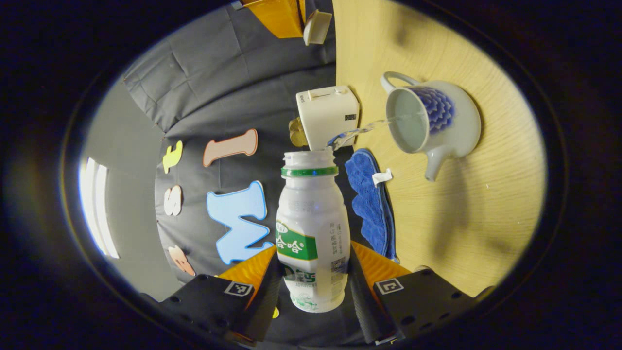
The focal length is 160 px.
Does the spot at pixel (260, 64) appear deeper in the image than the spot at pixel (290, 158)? Yes
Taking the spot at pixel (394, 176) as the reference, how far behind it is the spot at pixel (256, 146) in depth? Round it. 13 inches
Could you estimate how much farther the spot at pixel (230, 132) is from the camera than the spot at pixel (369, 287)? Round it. 24 inches
